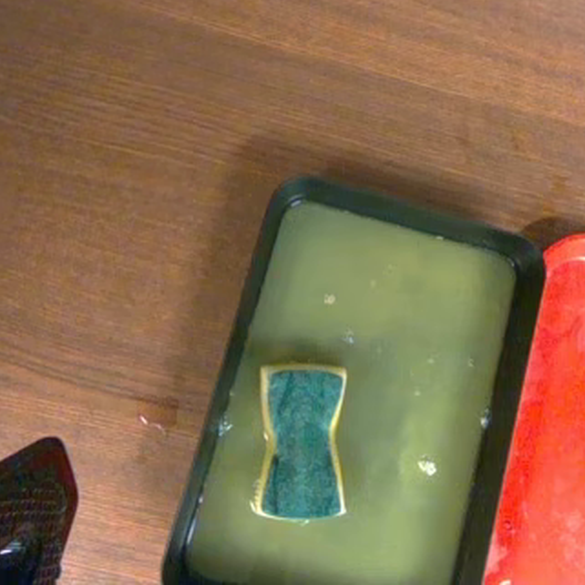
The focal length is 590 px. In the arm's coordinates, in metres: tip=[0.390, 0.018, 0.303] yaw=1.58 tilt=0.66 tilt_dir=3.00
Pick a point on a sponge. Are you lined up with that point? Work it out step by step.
Sponge: at (301, 387)
Where the gripper would land if lowered straight down: (317, 398)
Offset right in the image ≈ -0.010 m
Offset up in the image ≈ 0.007 m
Image right, in the arm's axes = (cos(yaw), sin(yaw)) = (cos(1.58), sin(1.58)) = (-0.009, 1.000)
Image up, in the arm's axes = (-sin(yaw), cos(yaw)) = (-1.000, -0.009)
Move = offset right × image right + offset up × image up = -0.010 × (-0.009, 1.000) + 0.007 × (-1.000, -0.009) = (-0.007, -0.010) m
Target = tip + move = (0.390, 0.018) + (-0.007, -0.010) = (0.383, 0.008) m
Distance to move = √((-0.007)² + (-0.010)²) = 0.012 m
Lined up (within 0.02 m)? 0.012 < 0.02, so yes
